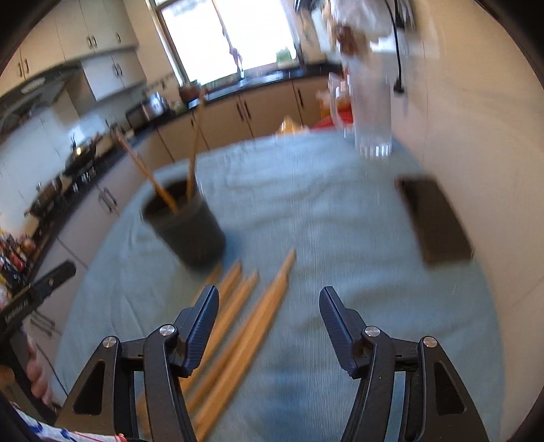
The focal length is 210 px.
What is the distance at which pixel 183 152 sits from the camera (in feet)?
4.900

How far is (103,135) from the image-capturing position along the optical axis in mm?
873

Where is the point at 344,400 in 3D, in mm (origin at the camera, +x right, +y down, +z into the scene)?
(64, 139, 126)

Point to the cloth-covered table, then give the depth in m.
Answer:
[340, 221], 0.259 m

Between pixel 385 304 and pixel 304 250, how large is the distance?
11.3 centimetres

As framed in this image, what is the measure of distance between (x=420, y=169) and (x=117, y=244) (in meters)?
0.626

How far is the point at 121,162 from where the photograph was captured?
1.022 meters

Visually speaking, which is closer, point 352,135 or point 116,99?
point 352,135

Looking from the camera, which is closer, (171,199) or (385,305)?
(385,305)

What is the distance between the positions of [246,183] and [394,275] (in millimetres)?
290

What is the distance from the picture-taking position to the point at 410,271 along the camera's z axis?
0.186m

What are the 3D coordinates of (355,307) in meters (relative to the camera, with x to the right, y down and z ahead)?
(0.084, 0.070, 0.183)

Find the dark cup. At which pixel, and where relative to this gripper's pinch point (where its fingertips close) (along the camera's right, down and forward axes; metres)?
(187, 228), offset (-0.090, -0.044, 0.088)

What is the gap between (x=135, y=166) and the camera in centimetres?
114.6

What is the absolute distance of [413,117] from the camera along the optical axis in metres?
0.406

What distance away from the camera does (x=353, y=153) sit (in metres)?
0.360

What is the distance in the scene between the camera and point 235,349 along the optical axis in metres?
0.183

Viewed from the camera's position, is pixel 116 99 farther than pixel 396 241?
Yes
